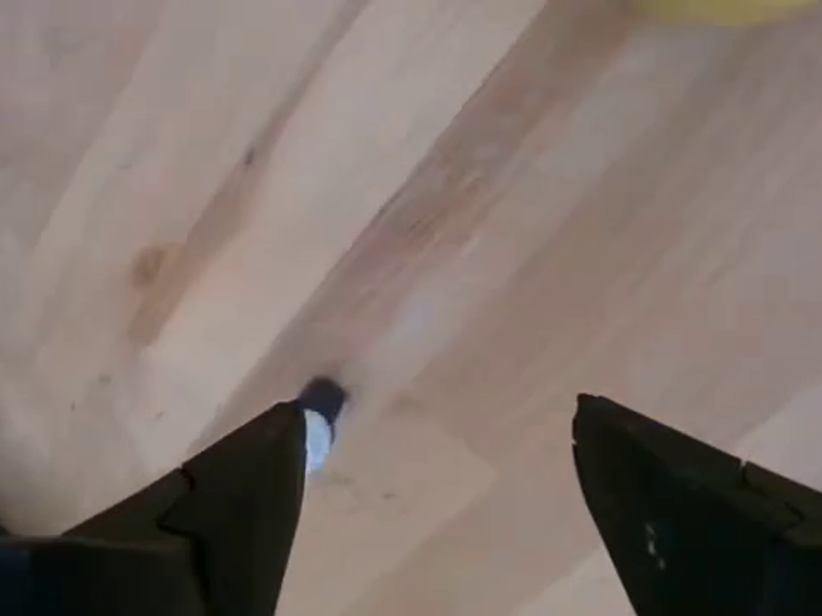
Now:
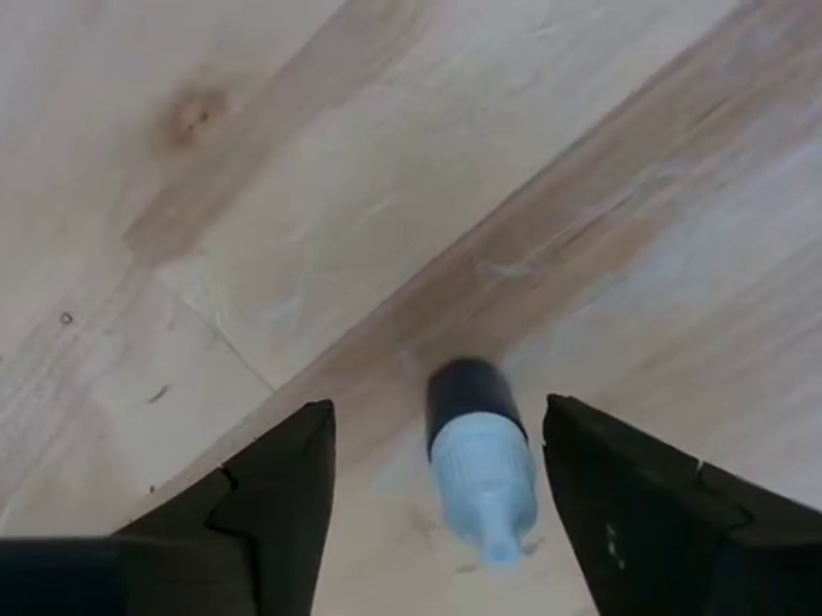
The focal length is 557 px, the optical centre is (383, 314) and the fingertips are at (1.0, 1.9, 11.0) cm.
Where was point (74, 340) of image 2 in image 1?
[110, 392]
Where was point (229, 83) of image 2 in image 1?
[165, 246]
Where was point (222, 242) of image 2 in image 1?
[175, 330]
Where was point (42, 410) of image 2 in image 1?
[100, 433]
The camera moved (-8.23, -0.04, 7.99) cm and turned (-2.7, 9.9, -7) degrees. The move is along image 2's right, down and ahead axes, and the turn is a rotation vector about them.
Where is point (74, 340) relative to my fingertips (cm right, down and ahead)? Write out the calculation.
Match in image 1: (110, 392)
Lens distortion: small
With the camera's turn undone = (110, 392) rotated by (2.7, -9.9, 7) degrees = (-27, 329)
Shift in x = -27 − 74 = -101 px
Pixels from centre = -27 − 383 = -410 px
Depth = (focal length × move right − pixels from centre × move ahead) / shift = (557 × (-8.23) − (-410) × 7.99) / (-101) = (-4584.11 − (-3275.9)) / (-101) = -1308.21 / (-101) = 13.0 cm
Right of the camera = (x − centre x) × depth / focal length = (74 − 383) × 13.0 / 557 = -7.2 cm
Down from the camera = (y − centre y) × depth / focal length = (340 − 314) × 13.0 / 557 = 0.6 cm
From the fingertips = (right, down, depth) − fingertips = (-7.2, 0.6, 13.0) − (1.0, 1.9, 11.0) = (-8.2, -1.3, 2.0) cm
Between the fingers? no
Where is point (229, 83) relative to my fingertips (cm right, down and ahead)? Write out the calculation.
Match in image 1: (165, 246)
Lens distortion: small
With the camera's turn undone = (165, 246) rotated by (2.7, -9.9, 7) degrees = (55, 177)
Shift in x = 55 − 229 = -174 px
Pixels from centre = 55 − 383 = -328 px
Depth = (focal length × move right − pixels from centre × move ahead) / shift = (557 × (-8.23) − (-328) × 7.99) / (-174) = (-4584.11 − (-2620.72)) / (-174) = -1963.39 / (-174) = 11.3 cm
Right of the camera = (x − centre x) × depth / focal length = (229 − 383) × 11.3 / 557 = -3.1 cm
Down from the camera = (y − centre y) × depth / focal length = (83 − 314) × 11.3 / 557 = -4.7 cm
From the fingertips = (right, down, depth) − fingertips = (-3.1, -4.7, 11.3) − (1.0, 1.9, 11.0) = (-4.1, -6.6, 0.3) cm
Between the fingers? no
